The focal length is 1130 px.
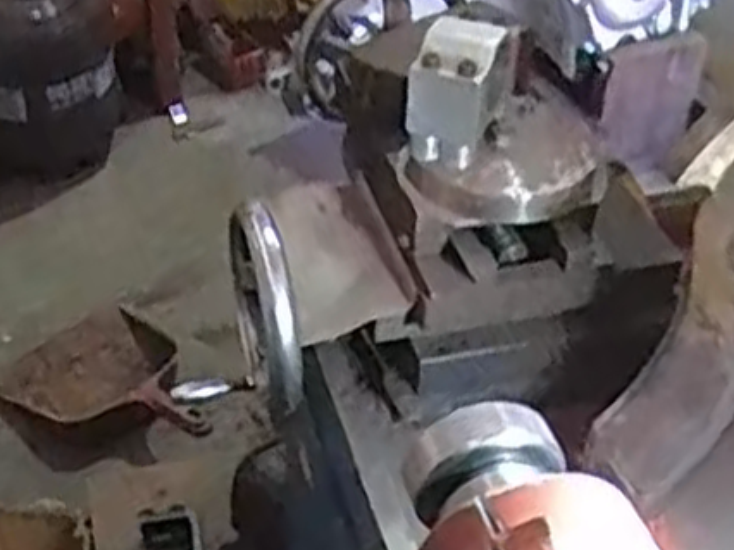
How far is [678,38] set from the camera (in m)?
1.824

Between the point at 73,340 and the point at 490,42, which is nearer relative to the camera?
the point at 490,42

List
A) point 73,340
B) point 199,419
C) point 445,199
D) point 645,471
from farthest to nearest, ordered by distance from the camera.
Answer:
point 73,340 → point 199,419 → point 445,199 → point 645,471

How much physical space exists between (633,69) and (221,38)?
2.592 feet

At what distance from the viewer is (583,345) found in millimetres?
736

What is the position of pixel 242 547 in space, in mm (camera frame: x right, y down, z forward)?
(-122, 266, 1108)

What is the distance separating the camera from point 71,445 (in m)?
1.406

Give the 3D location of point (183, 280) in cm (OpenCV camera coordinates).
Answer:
(-26.0, 0.8, 159.1)

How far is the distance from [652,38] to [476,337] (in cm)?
121.4

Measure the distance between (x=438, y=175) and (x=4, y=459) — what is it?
807 mm

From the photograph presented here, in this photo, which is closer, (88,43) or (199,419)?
(199,419)

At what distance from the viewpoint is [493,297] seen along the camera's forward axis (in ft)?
2.254

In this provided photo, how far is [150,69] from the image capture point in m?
2.254

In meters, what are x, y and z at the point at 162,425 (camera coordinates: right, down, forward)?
(-0.261, 0.192, 1.433)

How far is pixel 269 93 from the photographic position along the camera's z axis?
195.6 cm

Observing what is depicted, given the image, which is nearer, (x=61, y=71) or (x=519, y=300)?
(x=519, y=300)

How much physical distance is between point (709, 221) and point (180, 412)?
881 mm

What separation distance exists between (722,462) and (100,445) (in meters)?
1.006

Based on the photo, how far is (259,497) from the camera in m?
1.093

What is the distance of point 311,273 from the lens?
71.0cm

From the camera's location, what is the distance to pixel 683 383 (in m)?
0.594

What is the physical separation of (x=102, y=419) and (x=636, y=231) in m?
0.838

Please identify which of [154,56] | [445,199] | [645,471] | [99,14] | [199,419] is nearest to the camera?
[645,471]
